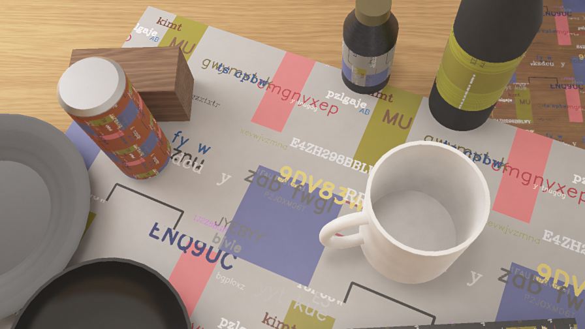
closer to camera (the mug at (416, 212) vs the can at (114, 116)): can
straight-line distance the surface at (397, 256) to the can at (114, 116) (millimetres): 236
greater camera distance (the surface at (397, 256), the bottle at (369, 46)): bottle at (369, 46)
